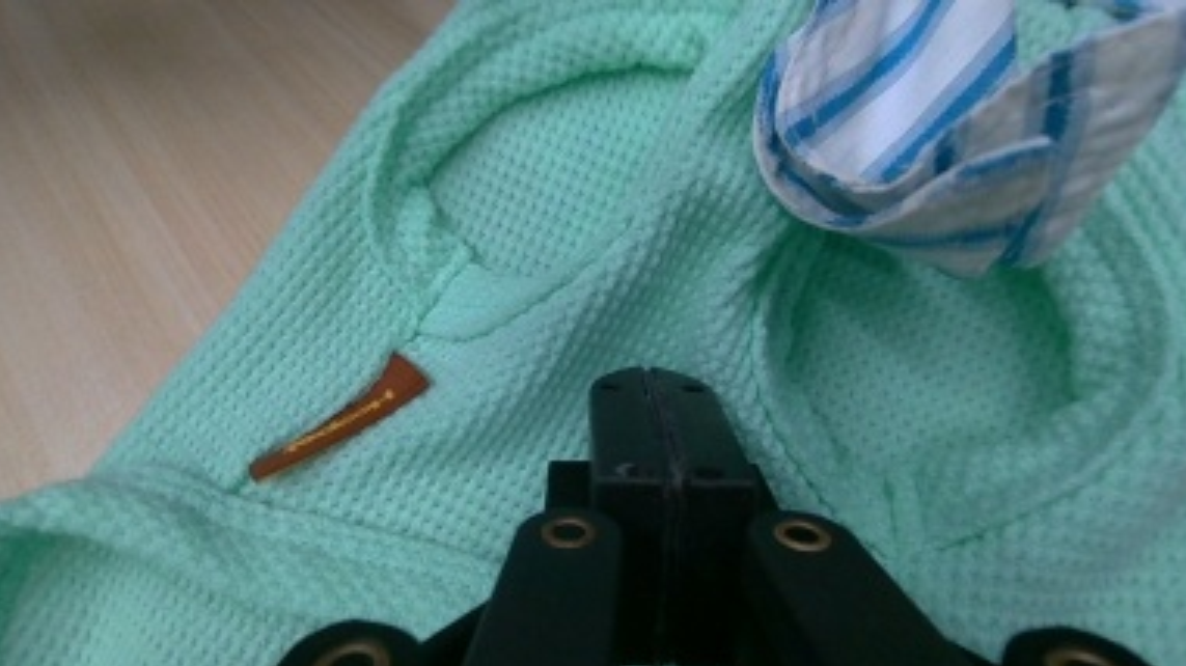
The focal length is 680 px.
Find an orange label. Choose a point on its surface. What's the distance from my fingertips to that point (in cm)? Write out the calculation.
Where the fingertips would meet: pixel (631, 412), depth ≈ 11.2 cm
Orange label: pixel (340, 421), depth ≈ 12.4 cm
Forward = object depth − fingertip depth = 12.4 − 11.2 = 1.2 cm
Right of the fingertips ≈ -5.2 cm
Down from the fingertips ≈ 0.2 cm
Distance = √(forward² + right² + down²) = √(1.2² + (-5.2)² + 0.2²) = 5.3 cm
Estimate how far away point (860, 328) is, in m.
0.125
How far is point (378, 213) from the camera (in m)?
0.140
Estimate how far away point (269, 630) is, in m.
0.102
